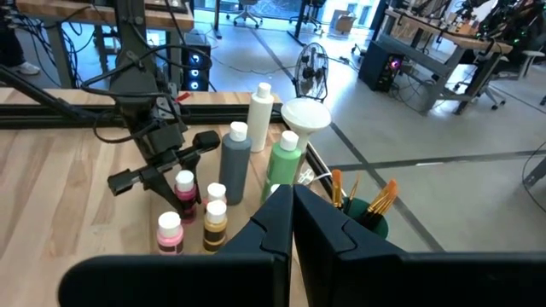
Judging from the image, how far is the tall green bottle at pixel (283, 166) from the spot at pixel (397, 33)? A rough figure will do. 13 feet
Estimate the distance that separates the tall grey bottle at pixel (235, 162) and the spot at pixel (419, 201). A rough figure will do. 6 feet
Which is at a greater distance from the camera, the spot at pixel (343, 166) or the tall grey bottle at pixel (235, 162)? the spot at pixel (343, 166)
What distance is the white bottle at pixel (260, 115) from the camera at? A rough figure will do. 2 feet
